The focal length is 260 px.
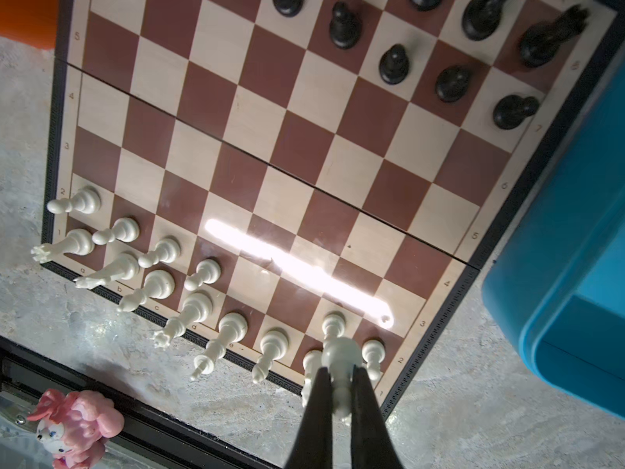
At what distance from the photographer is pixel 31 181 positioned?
0.225 metres

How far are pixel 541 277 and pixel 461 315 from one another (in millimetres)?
66

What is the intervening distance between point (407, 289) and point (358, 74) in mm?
123

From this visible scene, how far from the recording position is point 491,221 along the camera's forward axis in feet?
0.471

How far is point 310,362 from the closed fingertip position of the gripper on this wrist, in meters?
0.098

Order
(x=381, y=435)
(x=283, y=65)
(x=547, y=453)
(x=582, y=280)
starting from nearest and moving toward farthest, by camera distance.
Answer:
1. (x=381, y=435)
2. (x=582, y=280)
3. (x=283, y=65)
4. (x=547, y=453)

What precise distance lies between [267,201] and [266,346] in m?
0.093

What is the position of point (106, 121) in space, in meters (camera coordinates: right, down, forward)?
(-0.128, -0.067, 0.181)

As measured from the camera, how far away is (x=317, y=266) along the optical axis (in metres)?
0.175

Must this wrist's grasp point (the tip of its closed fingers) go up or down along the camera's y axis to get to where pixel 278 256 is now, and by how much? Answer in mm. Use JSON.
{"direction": "up", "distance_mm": 36}

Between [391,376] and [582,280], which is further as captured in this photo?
[391,376]

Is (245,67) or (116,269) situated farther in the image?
(116,269)

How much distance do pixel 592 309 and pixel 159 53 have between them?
309 millimetres

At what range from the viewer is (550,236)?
12.5cm

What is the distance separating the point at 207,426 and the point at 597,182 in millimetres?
332

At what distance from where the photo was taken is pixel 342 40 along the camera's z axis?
133 mm

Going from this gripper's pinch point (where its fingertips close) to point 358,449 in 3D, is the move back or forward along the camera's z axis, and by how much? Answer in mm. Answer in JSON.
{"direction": "back", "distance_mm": 33}

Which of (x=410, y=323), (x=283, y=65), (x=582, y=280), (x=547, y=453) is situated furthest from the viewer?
(x=547, y=453)

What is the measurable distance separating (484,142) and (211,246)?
0.588 ft

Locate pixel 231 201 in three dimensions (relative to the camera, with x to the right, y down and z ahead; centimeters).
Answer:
(-5.1, -2.0, 17.7)

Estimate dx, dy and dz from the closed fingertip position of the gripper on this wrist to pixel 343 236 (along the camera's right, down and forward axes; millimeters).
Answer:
(11, -48, 71)

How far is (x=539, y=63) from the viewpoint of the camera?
4.57 inches

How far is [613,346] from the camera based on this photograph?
0.158m

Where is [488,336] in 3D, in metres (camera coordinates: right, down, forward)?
(0.127, 0.069, 0.178)

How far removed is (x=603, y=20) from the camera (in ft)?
0.360

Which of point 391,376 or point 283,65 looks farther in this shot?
point 391,376

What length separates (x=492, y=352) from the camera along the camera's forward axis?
7.10 inches
